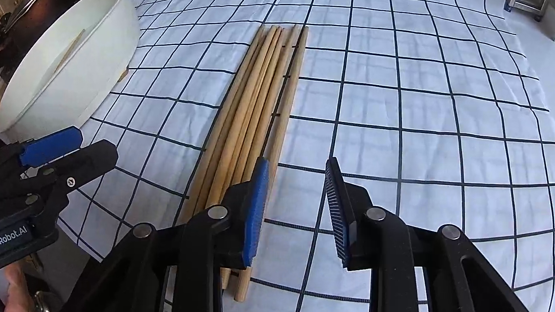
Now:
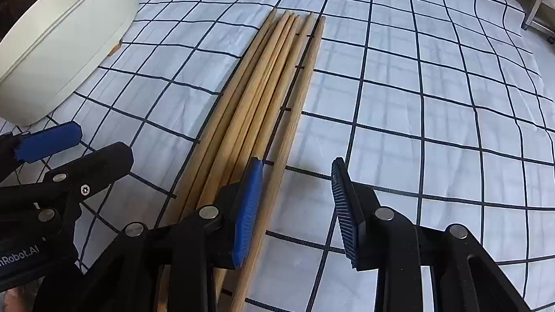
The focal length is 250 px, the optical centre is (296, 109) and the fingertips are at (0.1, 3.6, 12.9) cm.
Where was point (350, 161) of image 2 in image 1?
[334, 155]
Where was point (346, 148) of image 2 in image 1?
[329, 143]
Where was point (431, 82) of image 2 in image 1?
[408, 76]
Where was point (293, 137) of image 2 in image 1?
[283, 138]
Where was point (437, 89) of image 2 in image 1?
[414, 82]
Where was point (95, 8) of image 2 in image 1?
[101, 39]
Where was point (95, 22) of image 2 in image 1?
[103, 53]
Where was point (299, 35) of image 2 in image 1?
[285, 47]
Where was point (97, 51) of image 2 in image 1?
[107, 78]
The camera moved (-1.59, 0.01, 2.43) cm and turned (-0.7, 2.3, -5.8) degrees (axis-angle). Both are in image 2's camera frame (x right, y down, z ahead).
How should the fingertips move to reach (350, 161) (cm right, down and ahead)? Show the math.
In image 1: (334, 155)
Lens distortion: small
Corrected for the turn = (334, 155) rotated by (0.7, -2.3, 5.8) degrees = (319, 155)
Parallax in x = 319 - 350 = -31 px
Pixels from centre = 319 - 296 = 23 px
Depth = (focal length · move right - pixels from centre · move ahead) / parallax = (250 · (-1.59) - 23 · 2.43) / (-31) = (-397.5 - 55.89) / (-31) = -453.39 / (-31) = 14.6 cm
Right of the camera ≈ 3.3 cm
Down from the camera ≈ 3.2 cm
Offset = (right, down, depth) - fingertips = (3.3, 3.2, 14.6) - (0.1, 3.6, 12.9) = (3.2, -0.4, 1.7) cm
Between the fingers? no
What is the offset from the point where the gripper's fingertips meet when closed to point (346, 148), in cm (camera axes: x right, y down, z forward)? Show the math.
In image 1: (329, 143)
Lens distortion: small
Corrected for the turn = (329, 143) rotated by (0.7, -2.3, 5.8) degrees = (315, 142)
Parallax in x = 315 - 346 = -31 px
Pixels from centre = 315 - 296 = 19 px
Depth = (focal length · move right - pixels from centre · move ahead) / parallax = (250 · (-1.59) - 19 · 2.43) / (-31) = (-397.5 - 46.17) / (-31) = -443.67 / (-31) = 14.3 cm
Right of the camera = (x - centre x) · depth / focal length = (346 - 296) · 14.3 / 250 = 2.9 cm
Down from the camera = (y - centre y) · depth / focal length = (148 - 109) · 14.3 / 250 = 2.2 cm
Offset = (right, down, depth) - fingertips = (2.9, 2.2, 14.3) - (0.1, 3.6, 12.9) = (2.8, -1.4, 1.4) cm
Between the fingers? no
